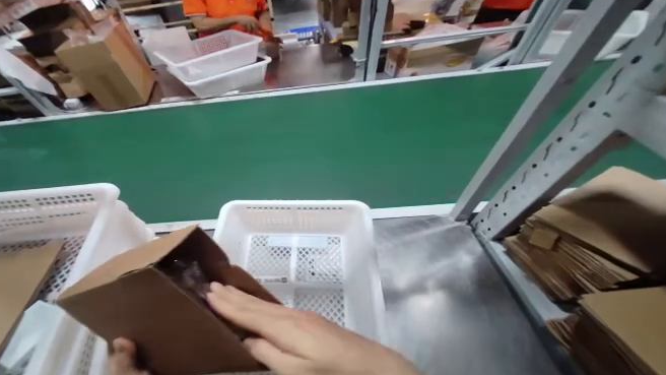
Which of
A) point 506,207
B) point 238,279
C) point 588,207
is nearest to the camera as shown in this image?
point 238,279

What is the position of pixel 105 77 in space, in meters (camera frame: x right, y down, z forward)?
(-0.916, -0.590, 1.164)

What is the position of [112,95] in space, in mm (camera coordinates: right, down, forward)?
(-953, -531, 1251)

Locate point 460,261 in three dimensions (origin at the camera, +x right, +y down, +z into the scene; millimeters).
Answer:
(281, 224, 798)

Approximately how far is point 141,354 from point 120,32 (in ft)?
5.295

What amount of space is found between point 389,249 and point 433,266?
0.339 ft

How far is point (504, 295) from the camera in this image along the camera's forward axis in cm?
73.3

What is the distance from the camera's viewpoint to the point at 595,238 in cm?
59.4

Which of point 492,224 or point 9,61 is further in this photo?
point 9,61

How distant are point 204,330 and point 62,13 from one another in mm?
2567

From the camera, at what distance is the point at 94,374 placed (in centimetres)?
29.7

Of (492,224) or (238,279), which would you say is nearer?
(238,279)

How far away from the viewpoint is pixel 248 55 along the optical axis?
1341 millimetres

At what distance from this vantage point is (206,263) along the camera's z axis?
0.284 metres

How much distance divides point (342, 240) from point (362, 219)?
123 millimetres

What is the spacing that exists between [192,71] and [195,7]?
23.97 inches

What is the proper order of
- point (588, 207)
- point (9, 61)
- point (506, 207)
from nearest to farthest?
point (588, 207) → point (506, 207) → point (9, 61)

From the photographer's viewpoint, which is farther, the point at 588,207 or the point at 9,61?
the point at 9,61

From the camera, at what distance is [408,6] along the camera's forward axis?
82.98 inches

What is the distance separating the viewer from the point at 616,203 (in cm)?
62.6

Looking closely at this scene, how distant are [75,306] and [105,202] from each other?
10.57 inches

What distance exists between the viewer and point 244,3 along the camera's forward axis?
1.587 meters

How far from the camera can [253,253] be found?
27.41 inches
